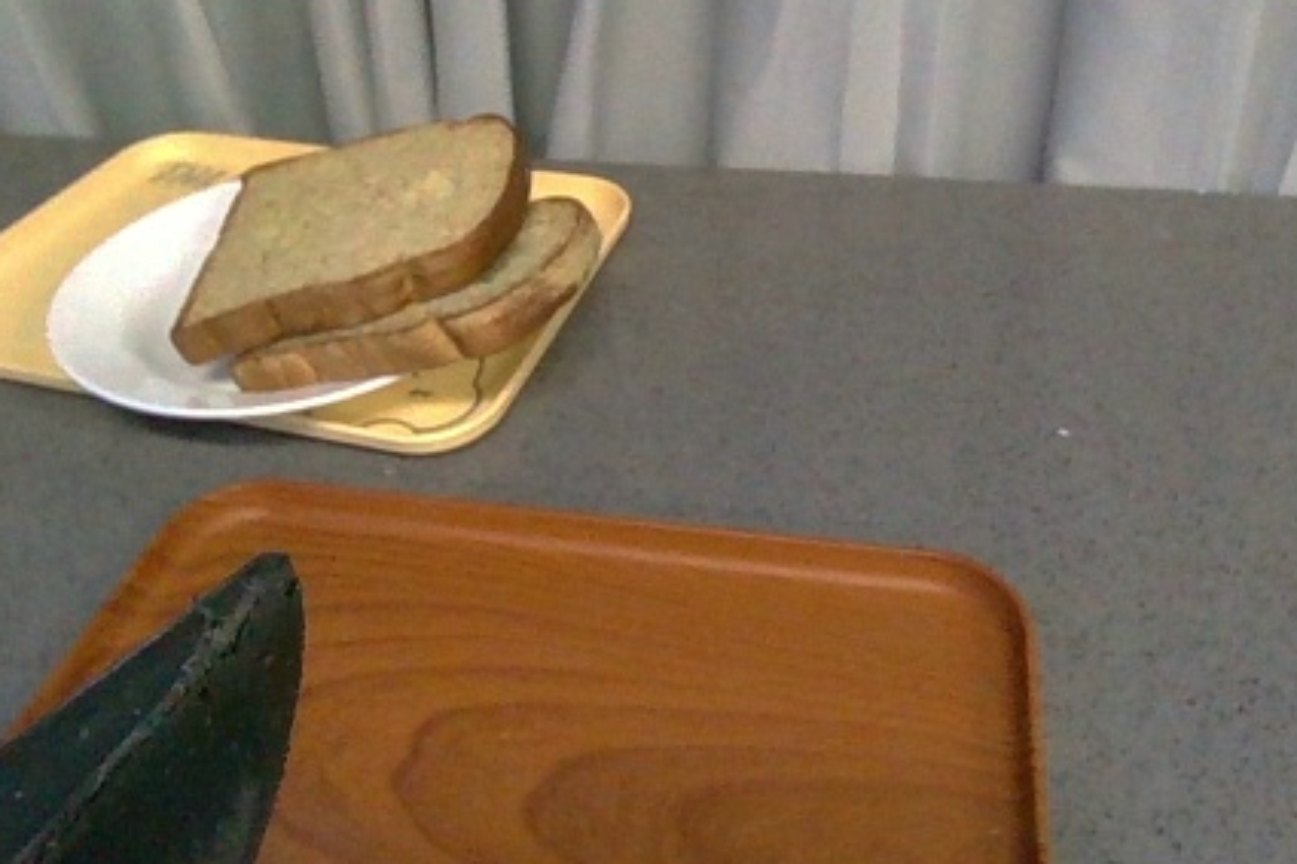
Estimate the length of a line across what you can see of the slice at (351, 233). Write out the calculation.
Real span: about 14.2 cm
Edges: (199, 273), (527, 188)
Apparent span = sqrt((527 - 199)^2 + (273 - 188)^2) = 339 px
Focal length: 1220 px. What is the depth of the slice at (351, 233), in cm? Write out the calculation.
Depth = focal length * real span / apparent span = 1220 * 14.2 / 339 = 51.1 cm
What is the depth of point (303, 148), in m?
0.723
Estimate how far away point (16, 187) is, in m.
0.703
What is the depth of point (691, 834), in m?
0.346
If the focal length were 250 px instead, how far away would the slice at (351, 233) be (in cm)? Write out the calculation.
Depth = focal length * real span / apparent span = 250 * 14.2 / 339 = 10.5 cm
